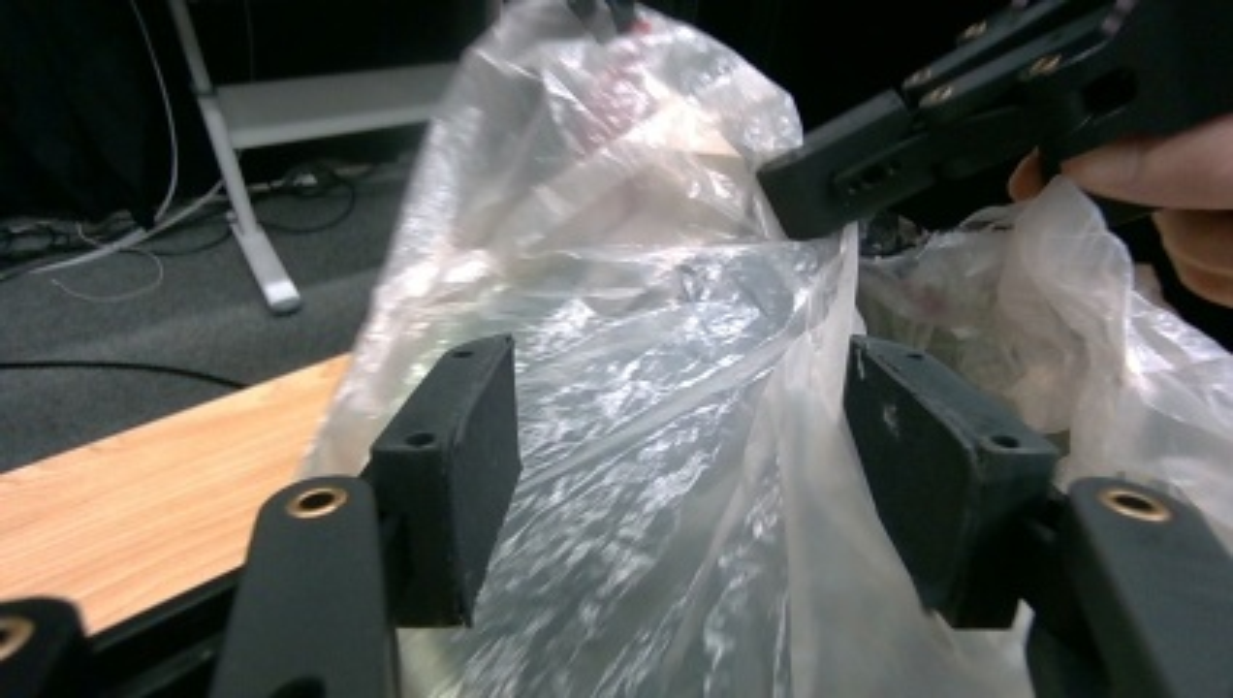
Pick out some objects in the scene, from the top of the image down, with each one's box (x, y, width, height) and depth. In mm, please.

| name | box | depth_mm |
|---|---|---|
| white metal table leg | [198, 96, 104, 218] | 1491 |
| black cable | [0, 224, 90, 38] | 1593 |

